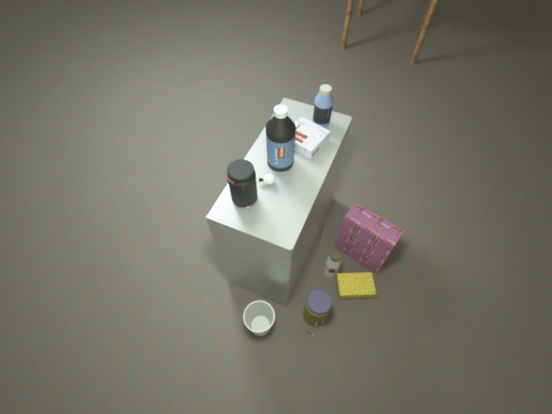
Question: Of the point at 517,58 and the box near 367,237, which has the smaller depth? Reply in plain English.
Answer: The point at 517,58 and the box near 367,237 differ in depth, and the closer of them is the box near 367,237.

Question: Of the cup near 259,317 and the point at 343,170, which has the smaller depth? Reply in plain English.
Answer: The cup near 259,317 and the point at 343,170 differ in depth, and the closer of them is the cup near 259,317.

Question: Of the point at 360,248 and the jar near 317,307, which has the smaller depth? Reply in plain English.
Answer: The point at 360,248 and the jar near 317,307 differ in depth, and the closer of them is the jar near 317,307.

